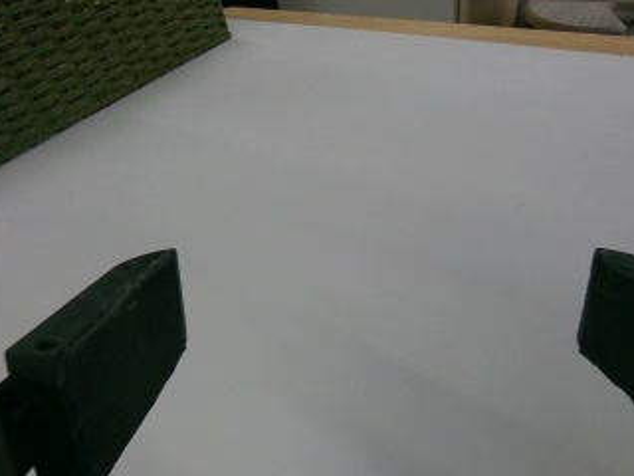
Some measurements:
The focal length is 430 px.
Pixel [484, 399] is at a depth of 6.8in.
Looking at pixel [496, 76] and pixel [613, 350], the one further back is pixel [496, 76].
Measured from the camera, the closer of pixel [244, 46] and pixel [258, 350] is pixel [258, 350].
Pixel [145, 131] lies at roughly 15.7in from the camera.
